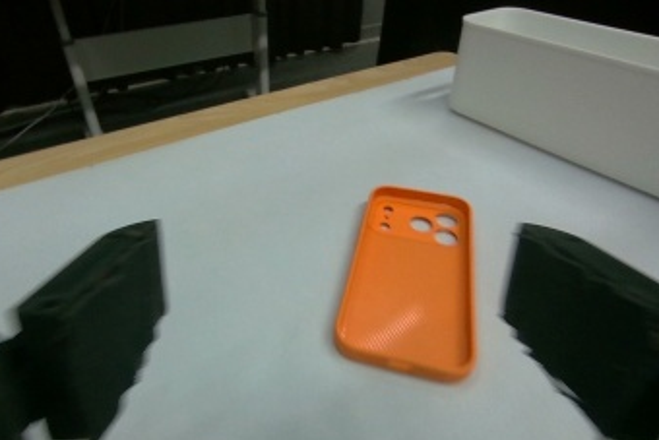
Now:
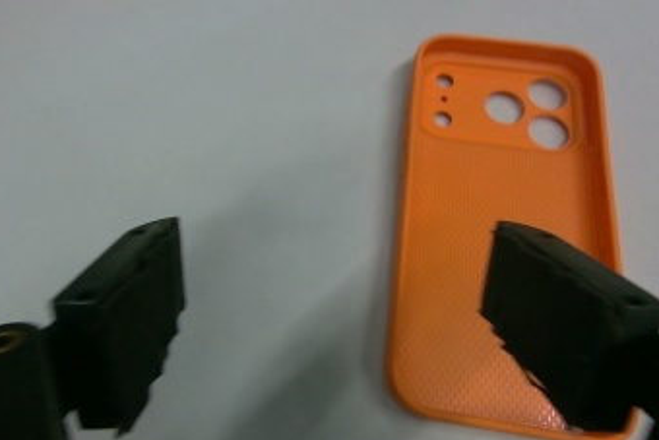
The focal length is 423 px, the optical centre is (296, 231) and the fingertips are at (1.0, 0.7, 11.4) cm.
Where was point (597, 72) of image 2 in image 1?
[470, 209]
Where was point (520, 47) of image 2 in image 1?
[430, 196]
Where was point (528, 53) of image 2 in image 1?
[436, 199]
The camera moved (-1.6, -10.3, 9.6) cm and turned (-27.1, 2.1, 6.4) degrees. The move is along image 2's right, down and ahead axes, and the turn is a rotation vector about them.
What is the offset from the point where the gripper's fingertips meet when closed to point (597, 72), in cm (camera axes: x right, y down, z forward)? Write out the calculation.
In image 1: (470, 209)
Lens distortion: small
With the camera's turn undone = (470, 209) rotated by (27.1, -2.1, -6.4) degrees = (462, -35)
Disparity in x = 462 - 597 = -135 px
Pixels from centre = 462 - 296 = 166 px
Depth = (focal length * move right - pixels from centre * move ahead) / disparity = (423 * (-1.6) - 166 * 9.6) / (-135) = (-676.8 - 1593.6) / (-135) = -2270.4 / (-135) = 16.8 cm
Right of the camera ≈ 12.1 cm
Down from the camera ≈ -6.4 cm
Offset = (right, down, depth) - fingertips = (12.1, -6.4, 16.8) - (1.0, 0.7, 11.4) = (11.1, -7.1, 5.4) cm
Between the fingers? no
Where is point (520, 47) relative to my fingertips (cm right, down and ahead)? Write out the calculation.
In image 1: (430, 196)
Lens distortion: small
With the camera's turn undone = (430, 196) rotated by (27.1, -2.1, -6.4) degrees = (417, -47)
Disparity in x = 417 - 520 = -103 px
Pixels from centre = 417 - 296 = 121 px
Depth = (focal length * move right - pixels from centre * move ahead) / disparity = (423 * (-1.6) - 121 * 9.6) / (-103) = (-676.8 - 1161.6) / (-103) = -1838.4 / (-103) = 17.8 cm
Right of the camera ≈ 9.5 cm
Down from the camera ≈ -7.9 cm
Offset = (right, down, depth) - fingertips = (9.5, -7.9, 17.8) - (1.0, 0.7, 11.4) = (8.5, -8.6, 6.4) cm
Between the fingers? no
